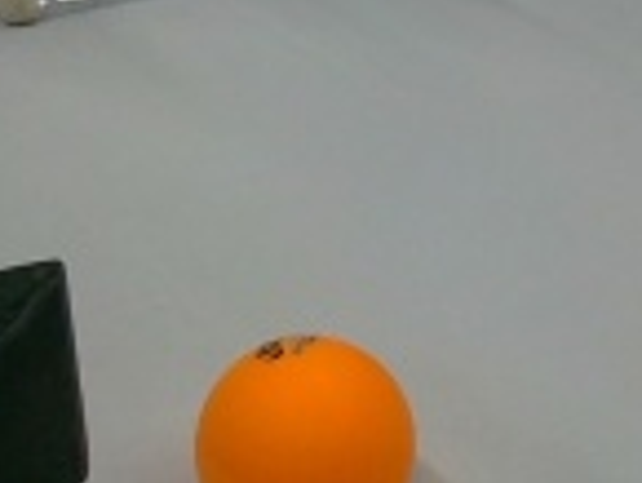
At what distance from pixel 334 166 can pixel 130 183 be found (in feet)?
0.196

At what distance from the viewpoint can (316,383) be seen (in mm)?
168

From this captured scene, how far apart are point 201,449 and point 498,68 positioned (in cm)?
22.6

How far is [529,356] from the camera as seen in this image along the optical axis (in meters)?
0.231

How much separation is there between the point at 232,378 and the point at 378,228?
10.5 centimetres

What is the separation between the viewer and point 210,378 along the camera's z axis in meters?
0.223

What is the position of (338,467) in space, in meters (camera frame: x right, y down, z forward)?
(0.004, 0.038, 0.165)

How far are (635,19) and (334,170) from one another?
0.188 meters

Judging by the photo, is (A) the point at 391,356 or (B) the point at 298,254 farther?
(B) the point at 298,254

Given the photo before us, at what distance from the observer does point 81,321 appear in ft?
0.775

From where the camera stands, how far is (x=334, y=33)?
0.373 meters

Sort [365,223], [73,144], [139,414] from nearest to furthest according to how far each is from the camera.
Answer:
[139,414] < [365,223] < [73,144]

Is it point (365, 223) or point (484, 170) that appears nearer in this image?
point (365, 223)

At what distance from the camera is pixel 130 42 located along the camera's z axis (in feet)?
1.170

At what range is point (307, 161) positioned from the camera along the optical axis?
0.298 metres

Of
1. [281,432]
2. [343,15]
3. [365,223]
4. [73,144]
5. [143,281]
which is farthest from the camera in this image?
[343,15]

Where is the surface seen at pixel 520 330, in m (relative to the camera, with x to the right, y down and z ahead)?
(0.051, 0.022, 0.239)

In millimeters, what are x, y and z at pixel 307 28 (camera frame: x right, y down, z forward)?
(-4, -82, 374)

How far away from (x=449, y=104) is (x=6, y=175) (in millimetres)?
144

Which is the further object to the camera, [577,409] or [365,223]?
[365,223]

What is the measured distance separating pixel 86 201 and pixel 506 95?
15.2cm

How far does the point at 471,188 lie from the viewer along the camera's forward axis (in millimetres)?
290

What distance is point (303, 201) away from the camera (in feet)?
0.920
